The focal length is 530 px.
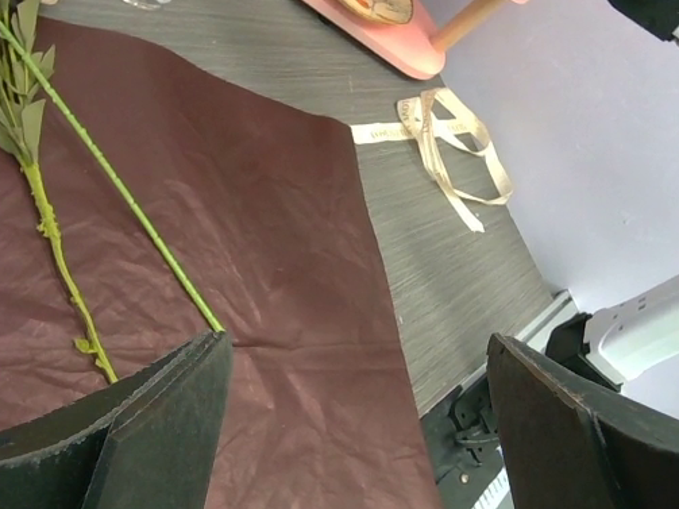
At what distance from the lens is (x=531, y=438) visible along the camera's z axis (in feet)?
0.351

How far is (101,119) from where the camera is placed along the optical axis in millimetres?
432

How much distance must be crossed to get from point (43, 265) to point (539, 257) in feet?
2.413

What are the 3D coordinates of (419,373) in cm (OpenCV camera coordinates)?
(8.4, 12.6, 55.3)

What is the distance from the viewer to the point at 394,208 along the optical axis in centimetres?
63.6

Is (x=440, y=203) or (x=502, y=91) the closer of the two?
(x=440, y=203)

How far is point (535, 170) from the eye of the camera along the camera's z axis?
0.838m

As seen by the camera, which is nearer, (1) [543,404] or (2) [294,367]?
(1) [543,404]

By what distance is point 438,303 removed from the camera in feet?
2.037

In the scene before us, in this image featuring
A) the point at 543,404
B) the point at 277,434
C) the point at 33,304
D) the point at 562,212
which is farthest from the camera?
the point at 562,212

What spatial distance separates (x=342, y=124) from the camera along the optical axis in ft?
2.080

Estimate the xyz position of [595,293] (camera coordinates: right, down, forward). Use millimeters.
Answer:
(416, 63, 834)

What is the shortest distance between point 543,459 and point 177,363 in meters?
0.078

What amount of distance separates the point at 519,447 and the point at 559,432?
0.026 metres

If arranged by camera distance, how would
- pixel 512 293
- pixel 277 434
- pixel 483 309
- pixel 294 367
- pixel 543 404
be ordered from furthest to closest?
pixel 512 293 > pixel 483 309 > pixel 294 367 > pixel 277 434 > pixel 543 404

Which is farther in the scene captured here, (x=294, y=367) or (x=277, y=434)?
(x=294, y=367)

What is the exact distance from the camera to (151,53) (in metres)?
0.488

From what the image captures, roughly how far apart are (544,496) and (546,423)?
15 millimetres

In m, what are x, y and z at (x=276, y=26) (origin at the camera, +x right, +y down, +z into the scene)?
(-0.073, -0.263, 0.627)

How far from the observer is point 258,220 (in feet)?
1.621

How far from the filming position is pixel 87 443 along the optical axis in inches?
2.89

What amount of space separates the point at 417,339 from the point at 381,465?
149mm

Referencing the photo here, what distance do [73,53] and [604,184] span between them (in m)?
0.700
